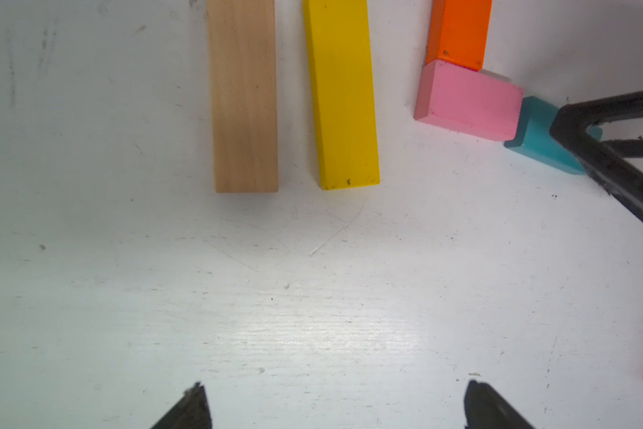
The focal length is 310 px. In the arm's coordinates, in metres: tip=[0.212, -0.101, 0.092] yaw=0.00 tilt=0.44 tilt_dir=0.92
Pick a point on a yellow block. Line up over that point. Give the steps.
Yellow block: pixel (340, 85)
Going straight down, the gripper lands at: (304, 301)
Gap right in the image ~ 0.019 m
Gap up in the image ~ 0.105 m
Image right, in the arm's axes = (cos(yaw), sin(yaw)) = (cos(0.00), sin(0.00)) = (1.000, 0.000)
Image up, in the arm's axes = (-sin(yaw), cos(yaw)) = (0.000, 1.000)
Move = gap right * image right + gap up * image up = 0.019 * (1.000, 0.000) + 0.105 * (0.000, 1.000) = (0.019, 0.105) m
Goal = tip + move = (0.212, -0.101) + (0.019, 0.105) = (0.231, 0.004) m
Length of the move = sqrt(0.019**2 + 0.105**2) = 0.107 m
Lined up before moving (within 0.02 m)? 0.107 >= 0.02, so no
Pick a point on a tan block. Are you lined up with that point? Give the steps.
Tan block: pixel (244, 81)
Going straight down, the gripper lands at: (304, 301)
Gap right in the image ~ -0.026 m
Gap up in the image ~ 0.104 m
Image right, in the arm's axes = (cos(yaw), sin(yaw)) = (cos(0.00), sin(0.00)) = (1.000, 0.000)
Image up, in the arm's axes = (-sin(yaw), cos(yaw)) = (0.000, 1.000)
Move = gap right * image right + gap up * image up = -0.026 * (1.000, 0.000) + 0.104 * (0.000, 1.000) = (-0.026, 0.104) m
Goal = tip + move = (0.212, -0.101) + (-0.026, 0.104) = (0.186, 0.003) m
Length of the move = sqrt((-0.026)**2 + 0.104**2) = 0.107 m
Lined up (within 0.02 m)? 0.107 >= 0.02, so no
